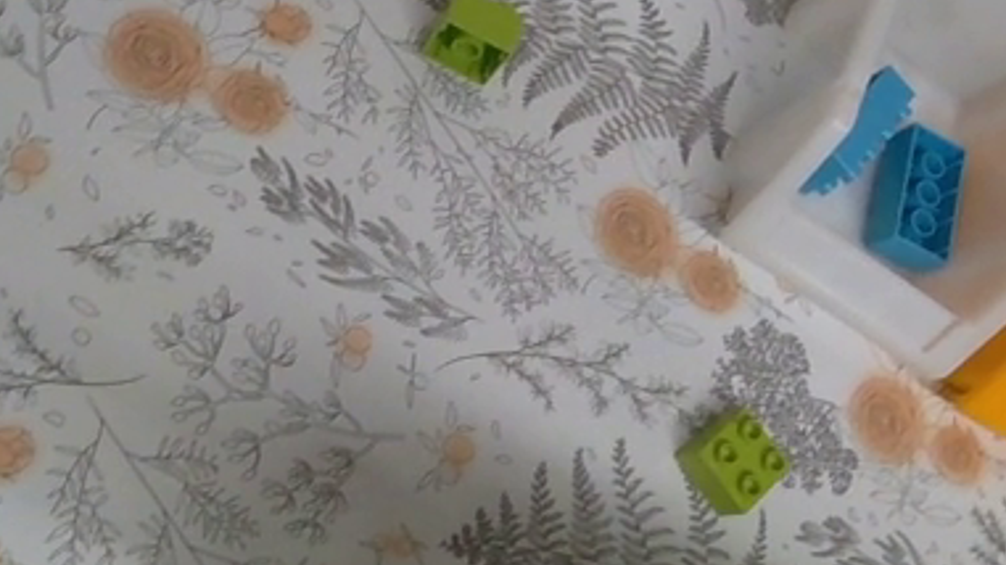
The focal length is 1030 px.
Q1. If a laser dot intended for the blue lego at x=920, y=172 fell on the lime green lego at x=473, y=35, would the dot be off to the right or left of where it should be?
A1. Left.

Q2. If the camera image is displayed rotated a half-turn, which side, right or left, would the blue lego at x=920, y=172 be on relative to the lime green lego at x=473, y=35?
A2. Left.

Q3. Which way does the white rectangular plastic bin at x=1002, y=59 travel if it's shoved outward, away from the photo's middle, right or left?
A3. Right.

Q4. To tow the white rectangular plastic bin at x=1002, y=59 further from the centre of the photo, which side of it should the rope be tied to, right or left?
A4. Right.

Q5. Rotate this image 180 degrees: would the blue lego at x=920, y=172 then appear higher than the lime green lego at x=473, y=35?
A5. Yes.

